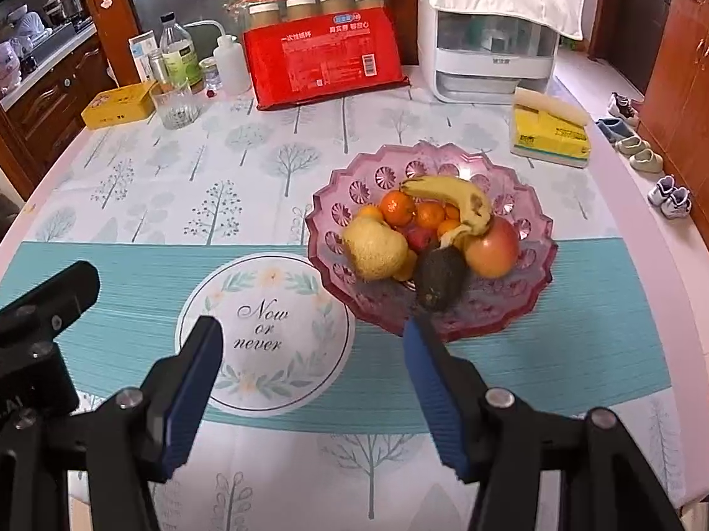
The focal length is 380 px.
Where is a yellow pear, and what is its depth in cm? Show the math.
Position in the image: (374, 254)
Endpoints: (355, 217), (393, 277)
Size in the image = √((393 - 355)² + (277 - 217)²) = 71 px
Real size ≈ 7.2 cm
Distance from the camera = focal length · real size / size in the image = 380 · 7.2 / 71 = 38.5 cm
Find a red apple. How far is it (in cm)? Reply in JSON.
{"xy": [493, 255], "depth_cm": 35.1}
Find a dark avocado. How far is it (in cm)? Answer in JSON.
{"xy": [442, 275], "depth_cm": 36.0}
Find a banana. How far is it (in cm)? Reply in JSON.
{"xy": [454, 195], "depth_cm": 38.6}
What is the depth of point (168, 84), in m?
0.79
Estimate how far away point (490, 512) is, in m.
0.04
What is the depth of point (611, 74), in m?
2.18
